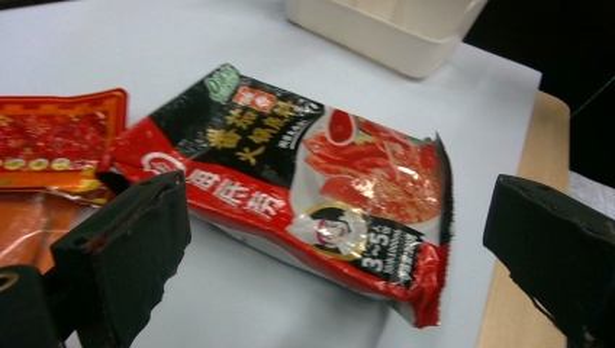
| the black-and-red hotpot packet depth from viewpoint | 19.0 cm |
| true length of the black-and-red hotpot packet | 19.5 cm |
